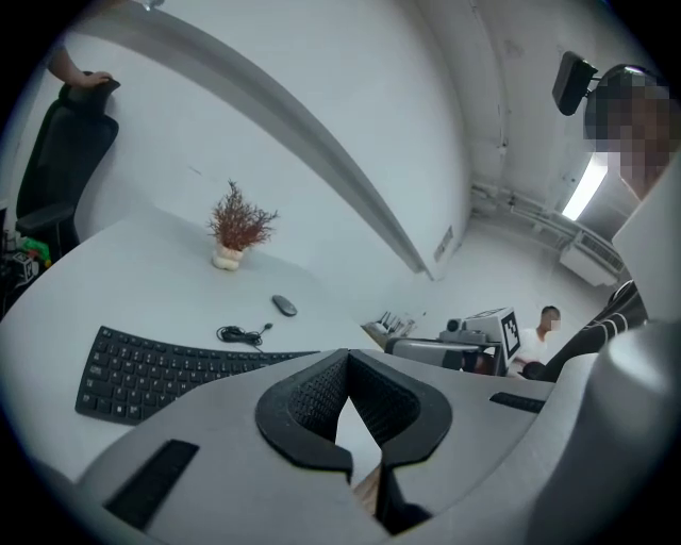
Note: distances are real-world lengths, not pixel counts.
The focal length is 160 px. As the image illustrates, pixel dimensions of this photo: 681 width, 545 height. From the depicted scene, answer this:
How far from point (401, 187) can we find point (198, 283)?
1.33 m

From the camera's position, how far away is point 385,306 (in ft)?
7.50

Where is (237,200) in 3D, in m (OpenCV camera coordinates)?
(-0.347, -0.237, 0.444)

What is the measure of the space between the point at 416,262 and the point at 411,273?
0.580 feet

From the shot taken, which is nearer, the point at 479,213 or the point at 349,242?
the point at 349,242

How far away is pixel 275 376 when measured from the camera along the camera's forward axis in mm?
69

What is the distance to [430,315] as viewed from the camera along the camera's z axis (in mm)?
2667

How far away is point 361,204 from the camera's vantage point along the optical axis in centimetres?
117.5

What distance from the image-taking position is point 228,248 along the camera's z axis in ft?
1.53

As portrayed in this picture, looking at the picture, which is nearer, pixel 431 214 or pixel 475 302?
pixel 431 214

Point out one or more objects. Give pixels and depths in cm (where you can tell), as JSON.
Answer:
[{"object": "keyboard", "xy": [161, 367]}, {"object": "mouse", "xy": [284, 306], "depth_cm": 50.7}]

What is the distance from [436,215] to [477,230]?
167.2cm

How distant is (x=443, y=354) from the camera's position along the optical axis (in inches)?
5.34

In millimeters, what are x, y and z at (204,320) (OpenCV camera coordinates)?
(-291, 100, 267)

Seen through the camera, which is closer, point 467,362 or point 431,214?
point 467,362

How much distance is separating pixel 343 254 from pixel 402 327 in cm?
180.1

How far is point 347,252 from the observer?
1327mm

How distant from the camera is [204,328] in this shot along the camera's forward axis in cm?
25.3
